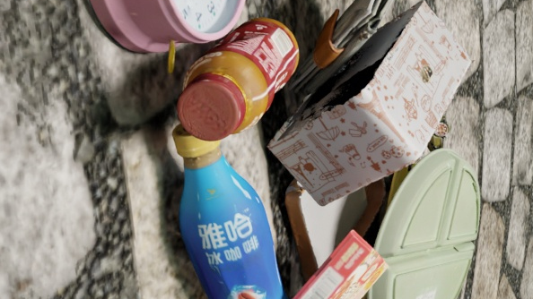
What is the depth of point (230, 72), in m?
0.55
